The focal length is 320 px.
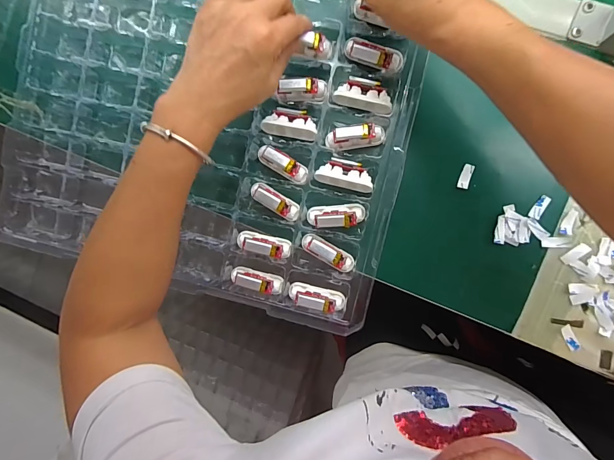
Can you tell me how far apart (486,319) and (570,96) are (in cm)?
23.7

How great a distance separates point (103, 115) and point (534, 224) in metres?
0.516

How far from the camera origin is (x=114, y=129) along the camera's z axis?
417 millimetres

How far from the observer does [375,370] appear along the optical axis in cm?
47.0

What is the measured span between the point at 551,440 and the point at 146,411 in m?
0.290

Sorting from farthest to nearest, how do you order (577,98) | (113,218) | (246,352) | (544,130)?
(246,352) > (113,218) > (544,130) > (577,98)

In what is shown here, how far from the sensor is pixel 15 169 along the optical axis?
0.396m

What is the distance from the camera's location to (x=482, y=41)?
225 millimetres

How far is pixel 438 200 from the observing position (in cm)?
37.7

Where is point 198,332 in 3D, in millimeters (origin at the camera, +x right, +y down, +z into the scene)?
(-289, 274, 856)

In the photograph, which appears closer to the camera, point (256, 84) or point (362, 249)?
point (256, 84)

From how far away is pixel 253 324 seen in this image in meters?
0.960

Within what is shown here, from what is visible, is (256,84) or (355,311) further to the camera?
(355,311)

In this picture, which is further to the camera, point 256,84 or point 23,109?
point 23,109

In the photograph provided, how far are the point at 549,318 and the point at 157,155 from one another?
0.411 meters

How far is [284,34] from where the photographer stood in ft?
0.902

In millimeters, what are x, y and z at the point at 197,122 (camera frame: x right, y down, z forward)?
(-92, -90, 270)

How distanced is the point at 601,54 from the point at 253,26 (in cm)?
34.2

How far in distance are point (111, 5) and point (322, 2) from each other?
0.826 ft

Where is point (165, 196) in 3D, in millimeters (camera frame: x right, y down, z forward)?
(-118, -28, 269)

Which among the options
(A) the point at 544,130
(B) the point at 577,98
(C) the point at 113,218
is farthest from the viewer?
(C) the point at 113,218

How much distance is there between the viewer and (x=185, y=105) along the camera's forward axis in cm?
26.5

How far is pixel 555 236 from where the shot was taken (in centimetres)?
33.4
